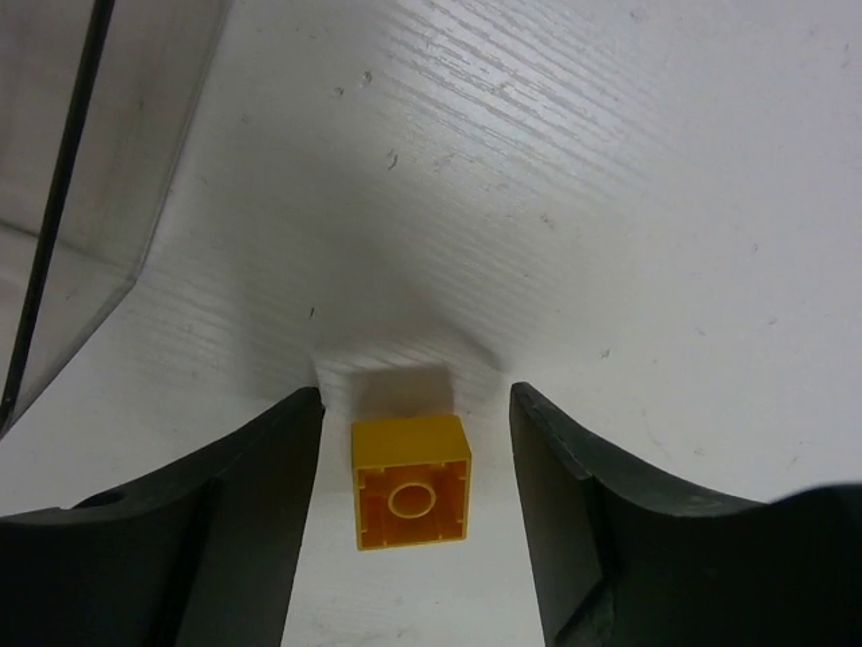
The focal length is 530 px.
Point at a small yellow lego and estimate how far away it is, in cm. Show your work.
Position in the image: (411, 461)
Opposite edges: (409, 420), (417, 544)
Size in pixels = √((417 − 409)² + (544 − 420)²) = 124 px
True size ≈ 3.4 cm
Distance = focal length × true size / size in pixels = 530 × 3.4 / 124 = 14.5 cm
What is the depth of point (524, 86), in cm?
12.4
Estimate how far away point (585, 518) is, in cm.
7.4
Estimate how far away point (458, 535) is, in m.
0.149
